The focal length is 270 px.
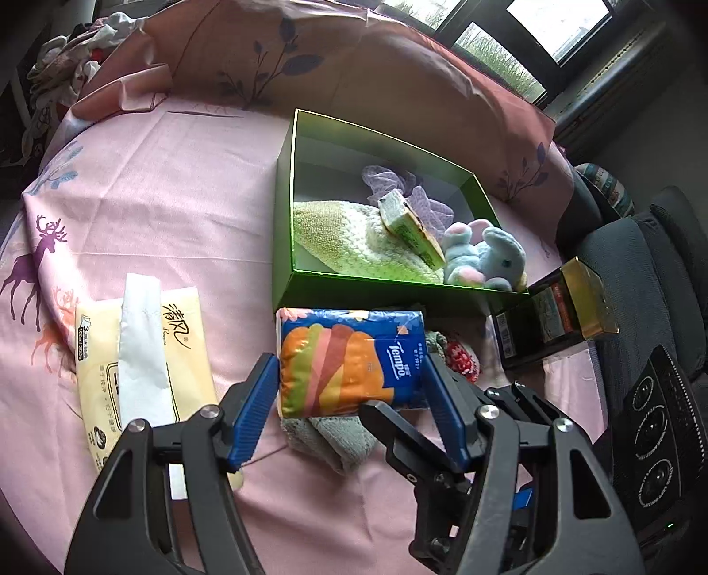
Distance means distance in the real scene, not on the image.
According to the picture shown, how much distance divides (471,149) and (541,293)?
0.36 m

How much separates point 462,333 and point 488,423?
23.9 centimetres

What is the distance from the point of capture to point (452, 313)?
28.3 centimetres

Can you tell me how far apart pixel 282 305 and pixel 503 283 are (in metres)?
0.21

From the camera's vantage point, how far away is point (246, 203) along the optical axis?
0.24 meters

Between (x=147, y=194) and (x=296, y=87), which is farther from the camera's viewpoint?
(x=296, y=87)

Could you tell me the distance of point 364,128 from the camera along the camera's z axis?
0.27m

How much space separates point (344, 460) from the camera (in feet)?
0.51

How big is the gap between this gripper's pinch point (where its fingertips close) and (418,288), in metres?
0.09

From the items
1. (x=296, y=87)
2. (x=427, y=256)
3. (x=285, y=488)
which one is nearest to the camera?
(x=285, y=488)

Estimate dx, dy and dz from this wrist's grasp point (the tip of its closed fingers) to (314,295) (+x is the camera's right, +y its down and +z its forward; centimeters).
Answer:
(-2.8, -3.1, 5.6)

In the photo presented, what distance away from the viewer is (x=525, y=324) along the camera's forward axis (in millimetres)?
283

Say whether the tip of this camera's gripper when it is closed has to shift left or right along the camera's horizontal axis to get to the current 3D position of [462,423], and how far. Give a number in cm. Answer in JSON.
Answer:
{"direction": "right", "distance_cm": 3.3}

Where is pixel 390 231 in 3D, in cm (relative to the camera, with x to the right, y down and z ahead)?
(3.0, -4.8, 22.0)

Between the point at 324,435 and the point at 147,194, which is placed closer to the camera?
the point at 324,435

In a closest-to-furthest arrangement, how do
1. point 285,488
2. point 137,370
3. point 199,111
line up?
1. point 137,370
2. point 285,488
3. point 199,111

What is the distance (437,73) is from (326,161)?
1.005 ft

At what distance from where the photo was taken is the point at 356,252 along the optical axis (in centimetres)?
22.1

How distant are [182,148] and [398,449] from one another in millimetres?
338

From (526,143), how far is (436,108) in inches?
9.72

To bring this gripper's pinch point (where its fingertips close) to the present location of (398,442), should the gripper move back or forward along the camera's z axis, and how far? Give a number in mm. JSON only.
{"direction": "back", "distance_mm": 32}

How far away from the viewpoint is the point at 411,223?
0.21 metres

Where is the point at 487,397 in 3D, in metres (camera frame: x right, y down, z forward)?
(0.071, 0.058, 0.124)

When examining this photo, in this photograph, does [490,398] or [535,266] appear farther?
[535,266]

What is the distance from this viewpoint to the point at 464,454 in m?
0.06

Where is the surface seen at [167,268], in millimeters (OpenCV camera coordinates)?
(-153, -17, 181)

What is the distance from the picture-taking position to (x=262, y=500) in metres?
0.14
